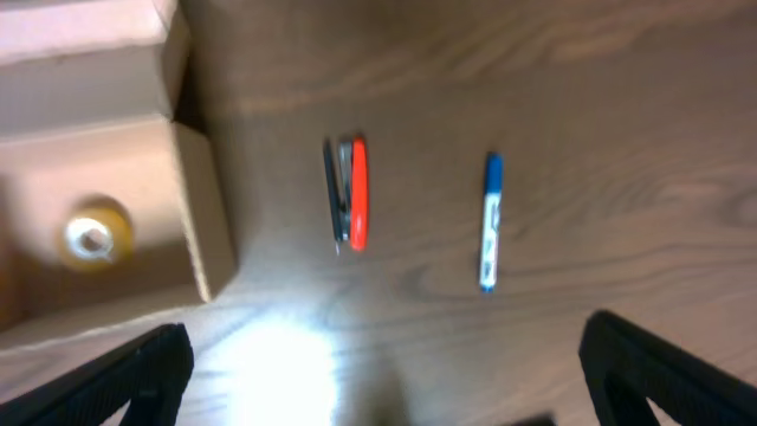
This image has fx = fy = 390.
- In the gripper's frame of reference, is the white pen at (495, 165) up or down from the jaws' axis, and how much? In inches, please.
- 1.9 inches down
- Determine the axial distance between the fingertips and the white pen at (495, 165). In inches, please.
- 12.0 inches
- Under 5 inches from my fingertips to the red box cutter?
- No
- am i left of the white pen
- Yes
